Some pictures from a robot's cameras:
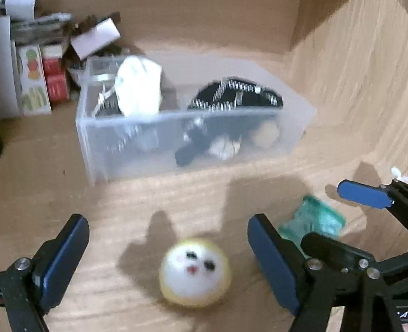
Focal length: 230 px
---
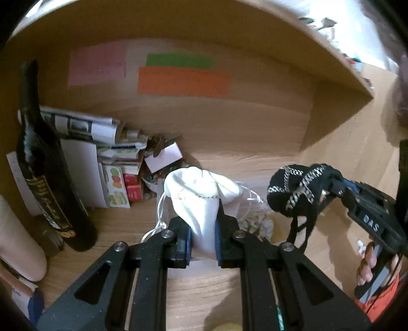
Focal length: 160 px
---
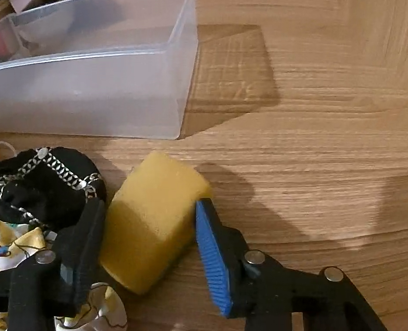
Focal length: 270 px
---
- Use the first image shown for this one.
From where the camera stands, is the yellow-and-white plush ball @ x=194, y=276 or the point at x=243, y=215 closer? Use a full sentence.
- For the yellow-and-white plush ball @ x=194, y=276 versus the point at x=243, y=215, closer to the camera is the yellow-and-white plush ball @ x=194, y=276.
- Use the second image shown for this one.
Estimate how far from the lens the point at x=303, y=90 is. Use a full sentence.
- Relative to the camera, the point at x=303, y=90 sits at a depth of 370mm.
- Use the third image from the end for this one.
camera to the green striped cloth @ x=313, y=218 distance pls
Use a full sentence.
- The camera is separated from the green striped cloth @ x=313, y=218 by 203mm.
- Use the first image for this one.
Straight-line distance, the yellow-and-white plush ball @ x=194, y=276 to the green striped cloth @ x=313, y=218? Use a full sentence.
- The estimated distance from the green striped cloth @ x=313, y=218 to the yellow-and-white plush ball @ x=194, y=276 is 136mm.
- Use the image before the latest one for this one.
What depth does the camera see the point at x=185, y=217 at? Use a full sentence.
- From where the picture was taken, the point at x=185, y=217 is about 96mm away.
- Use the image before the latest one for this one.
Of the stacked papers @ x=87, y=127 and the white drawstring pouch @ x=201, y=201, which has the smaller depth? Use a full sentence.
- Comparing the stacked papers @ x=87, y=127 and the white drawstring pouch @ x=201, y=201, the smaller distance from the camera belongs to the white drawstring pouch.
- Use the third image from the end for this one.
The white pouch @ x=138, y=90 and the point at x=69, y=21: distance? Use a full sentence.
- Measured point to point, the white pouch @ x=138, y=90 and the point at x=69, y=21 are 174mm apart.
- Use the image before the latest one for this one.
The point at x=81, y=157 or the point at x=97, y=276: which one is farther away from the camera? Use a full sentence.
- Looking at the point at x=81, y=157 and the point at x=97, y=276, the one further back is the point at x=81, y=157.
